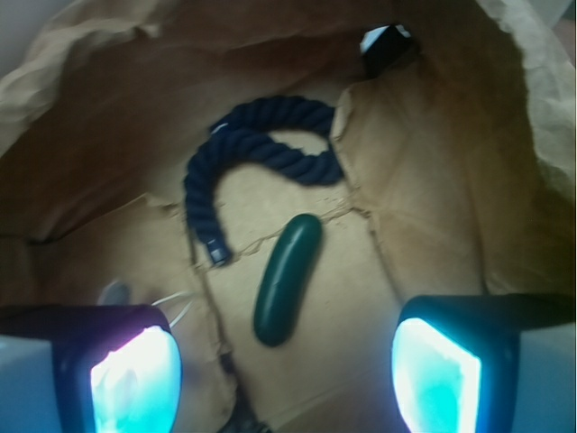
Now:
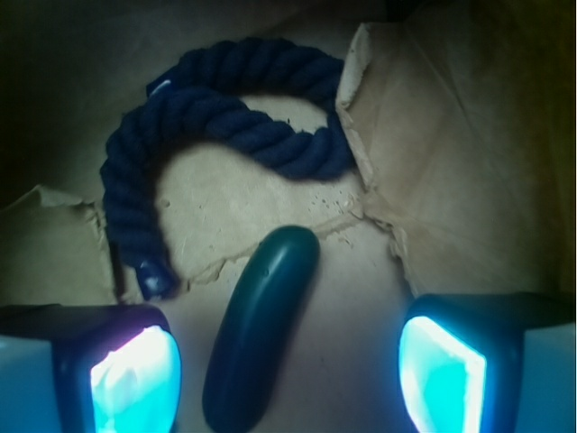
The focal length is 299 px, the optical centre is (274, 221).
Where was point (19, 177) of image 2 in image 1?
[120, 188]
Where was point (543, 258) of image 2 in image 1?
[474, 231]
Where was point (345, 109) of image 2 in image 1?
[336, 141]
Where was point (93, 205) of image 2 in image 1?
[177, 205]
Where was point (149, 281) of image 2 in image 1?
[214, 253]
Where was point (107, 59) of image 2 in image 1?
[184, 111]
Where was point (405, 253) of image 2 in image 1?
[378, 227]
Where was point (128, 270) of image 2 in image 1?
[199, 246]
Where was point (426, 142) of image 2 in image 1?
[393, 158]
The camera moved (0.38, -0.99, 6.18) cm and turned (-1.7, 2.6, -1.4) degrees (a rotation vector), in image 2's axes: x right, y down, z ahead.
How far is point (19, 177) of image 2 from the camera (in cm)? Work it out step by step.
In image 1: (120, 188)
Lens distortion: too large to triangulate
Estimated depth ≈ 12.0 cm
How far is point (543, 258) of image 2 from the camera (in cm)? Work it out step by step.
In image 1: (474, 231)
Lens distortion: too large to triangulate
Estimated depth ≈ 9.9 cm
